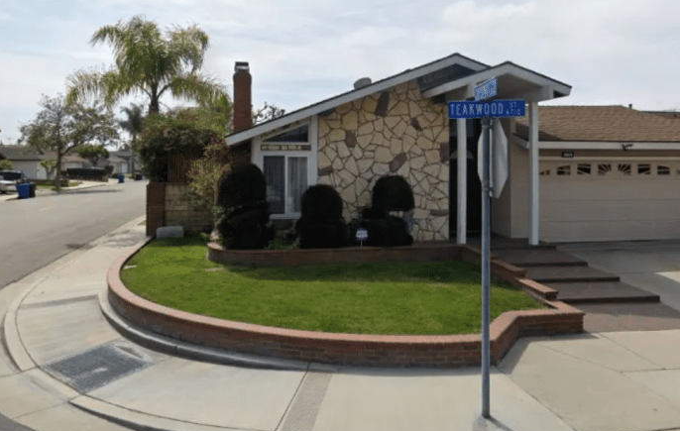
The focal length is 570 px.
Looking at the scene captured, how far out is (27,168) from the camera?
6539 centimetres

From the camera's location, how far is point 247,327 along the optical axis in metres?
6.67

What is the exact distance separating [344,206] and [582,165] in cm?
609

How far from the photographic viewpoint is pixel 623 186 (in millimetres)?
13864

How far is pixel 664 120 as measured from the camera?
14942mm

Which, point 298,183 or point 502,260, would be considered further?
point 298,183

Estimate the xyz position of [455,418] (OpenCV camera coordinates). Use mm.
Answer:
(1003, 1751, 5000)

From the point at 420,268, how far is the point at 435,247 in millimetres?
986

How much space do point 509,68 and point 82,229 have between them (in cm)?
1533

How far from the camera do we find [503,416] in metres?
5.00

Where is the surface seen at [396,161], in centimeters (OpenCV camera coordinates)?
(124, -116, 1228)

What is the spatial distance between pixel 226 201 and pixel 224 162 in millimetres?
3784

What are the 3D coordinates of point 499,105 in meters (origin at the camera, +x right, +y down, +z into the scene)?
(1.36, -0.94, 4.75)

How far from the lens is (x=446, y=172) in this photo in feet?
40.7

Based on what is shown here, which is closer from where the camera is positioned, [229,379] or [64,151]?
[229,379]

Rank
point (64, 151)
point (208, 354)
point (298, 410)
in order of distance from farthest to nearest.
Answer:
point (64, 151)
point (208, 354)
point (298, 410)

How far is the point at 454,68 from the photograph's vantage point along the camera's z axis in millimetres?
12113

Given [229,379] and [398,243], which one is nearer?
[229,379]

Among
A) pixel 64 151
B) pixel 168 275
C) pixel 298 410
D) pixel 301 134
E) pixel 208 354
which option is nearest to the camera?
pixel 298 410

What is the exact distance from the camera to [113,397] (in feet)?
19.1

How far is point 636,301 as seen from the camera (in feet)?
28.3

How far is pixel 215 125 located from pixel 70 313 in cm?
980

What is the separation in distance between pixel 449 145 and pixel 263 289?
607cm
